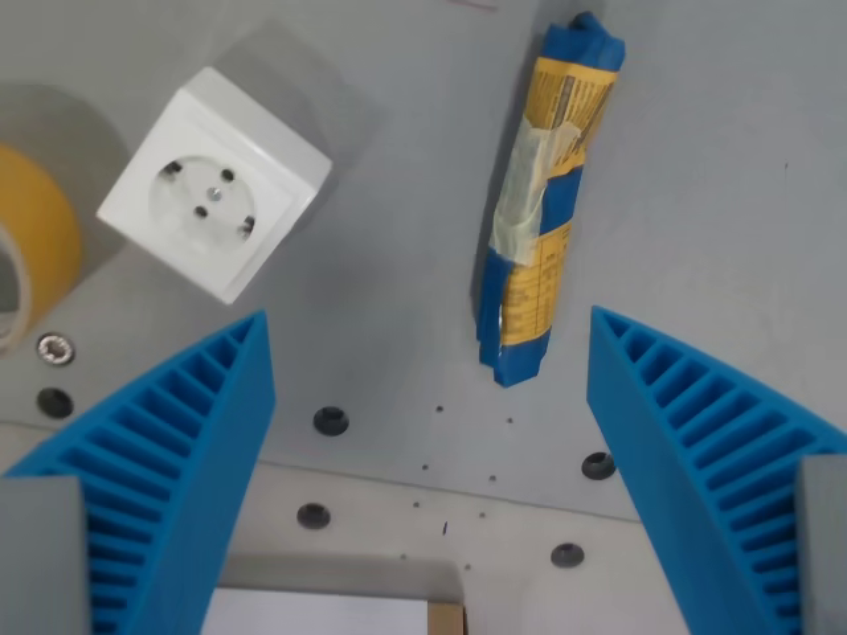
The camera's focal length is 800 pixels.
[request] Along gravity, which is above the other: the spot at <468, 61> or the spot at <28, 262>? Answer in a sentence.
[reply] The spot at <28, 262> is higher.
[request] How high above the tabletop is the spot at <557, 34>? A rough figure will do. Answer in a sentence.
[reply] It's 2 centimeters up.
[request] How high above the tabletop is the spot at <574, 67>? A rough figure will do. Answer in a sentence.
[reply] It's 3 centimeters up.
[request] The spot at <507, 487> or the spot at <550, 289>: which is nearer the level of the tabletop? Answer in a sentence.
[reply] It's the spot at <507, 487>.
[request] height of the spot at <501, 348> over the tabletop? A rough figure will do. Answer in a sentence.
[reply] Its height is 4 centimeters.
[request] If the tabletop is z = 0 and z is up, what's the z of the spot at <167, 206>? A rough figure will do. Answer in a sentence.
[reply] It's 4 centimeters up.
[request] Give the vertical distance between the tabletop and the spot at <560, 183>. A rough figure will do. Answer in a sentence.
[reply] Its height is 2 centimeters.
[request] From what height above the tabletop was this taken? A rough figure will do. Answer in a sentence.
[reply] It's 34 centimeters up.
